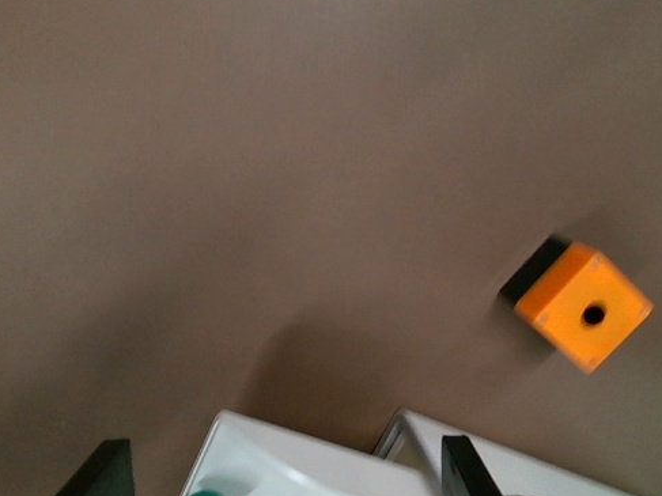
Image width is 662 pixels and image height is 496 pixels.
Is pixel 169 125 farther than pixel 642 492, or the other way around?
pixel 642 492

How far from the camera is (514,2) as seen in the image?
40.3 centimetres

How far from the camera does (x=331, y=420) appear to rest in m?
0.485

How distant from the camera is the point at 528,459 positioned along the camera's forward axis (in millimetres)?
524

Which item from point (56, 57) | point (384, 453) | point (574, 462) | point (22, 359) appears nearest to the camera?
point (56, 57)

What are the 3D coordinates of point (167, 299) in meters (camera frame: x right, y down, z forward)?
(-0.134, 0.042, 0.428)

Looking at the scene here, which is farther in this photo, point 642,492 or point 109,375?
point 642,492

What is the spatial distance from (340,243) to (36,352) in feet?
0.868

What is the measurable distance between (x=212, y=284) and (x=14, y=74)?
208 millimetres

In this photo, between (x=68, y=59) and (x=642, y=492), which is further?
(x=642, y=492)

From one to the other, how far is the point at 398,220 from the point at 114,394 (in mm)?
283

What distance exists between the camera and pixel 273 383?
0.464 meters

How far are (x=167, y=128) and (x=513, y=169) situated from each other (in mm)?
280

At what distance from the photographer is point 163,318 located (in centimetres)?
43.2

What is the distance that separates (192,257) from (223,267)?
2.6 cm

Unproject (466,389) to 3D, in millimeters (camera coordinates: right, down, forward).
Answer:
(129, 134, 498)

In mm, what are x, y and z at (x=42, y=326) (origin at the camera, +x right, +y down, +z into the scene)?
(-232, 64, 417)

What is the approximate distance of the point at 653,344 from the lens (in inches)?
20.42

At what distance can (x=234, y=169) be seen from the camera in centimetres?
40.7

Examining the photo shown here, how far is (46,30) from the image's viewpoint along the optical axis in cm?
35.9

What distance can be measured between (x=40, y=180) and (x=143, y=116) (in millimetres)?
91

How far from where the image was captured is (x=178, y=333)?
43.7 cm

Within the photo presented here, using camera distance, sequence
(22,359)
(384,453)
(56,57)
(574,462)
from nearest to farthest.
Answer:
(56,57), (22,359), (384,453), (574,462)
